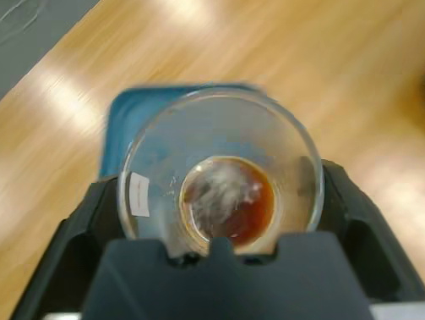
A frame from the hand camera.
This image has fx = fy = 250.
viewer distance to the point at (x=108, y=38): 30.9 centimetres
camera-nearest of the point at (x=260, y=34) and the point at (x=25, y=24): the point at (x=260, y=34)
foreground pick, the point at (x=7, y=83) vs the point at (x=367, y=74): the point at (x=367, y=74)
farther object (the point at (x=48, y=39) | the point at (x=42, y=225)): the point at (x=48, y=39)
